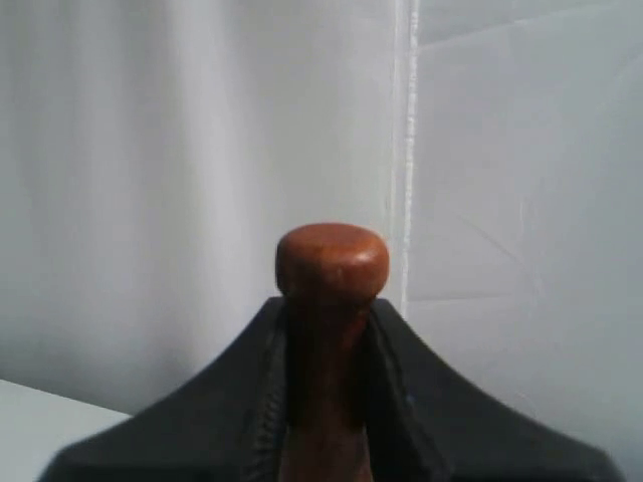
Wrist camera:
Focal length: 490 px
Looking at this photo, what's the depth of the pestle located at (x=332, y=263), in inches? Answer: Estimated at 4.0 inches.
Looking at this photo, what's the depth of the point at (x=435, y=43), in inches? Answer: Estimated at 18.3 inches.
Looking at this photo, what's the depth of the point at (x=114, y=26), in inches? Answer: Estimated at 23.0 inches.
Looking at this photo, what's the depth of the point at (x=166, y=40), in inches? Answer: Estimated at 22.0 inches.
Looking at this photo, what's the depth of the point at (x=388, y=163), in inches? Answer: Estimated at 19.5 inches.
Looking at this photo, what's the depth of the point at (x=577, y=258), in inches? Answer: Estimated at 17.6 inches.
